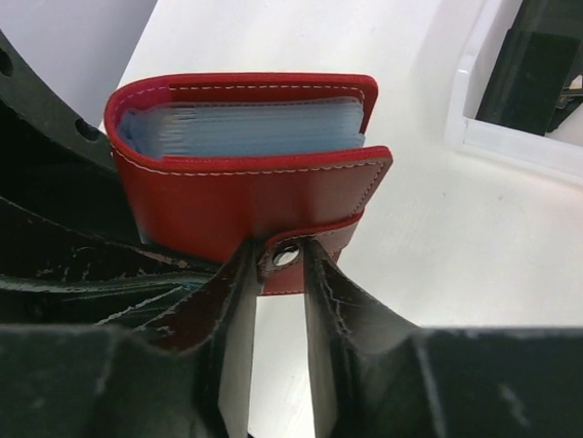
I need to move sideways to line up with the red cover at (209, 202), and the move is 1.8 cm to the left.
